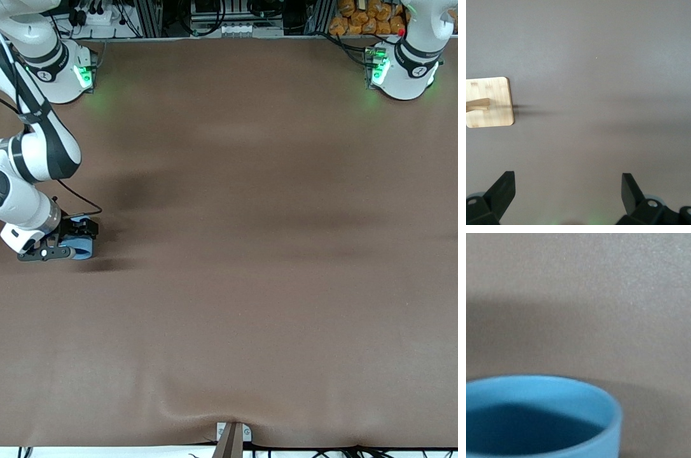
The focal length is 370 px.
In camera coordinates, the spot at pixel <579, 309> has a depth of 0.166 metres.
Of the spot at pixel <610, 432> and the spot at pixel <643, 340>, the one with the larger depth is the spot at pixel <643, 340>.
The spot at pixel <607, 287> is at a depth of 0.165 metres.
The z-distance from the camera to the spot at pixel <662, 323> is 0.169 metres.
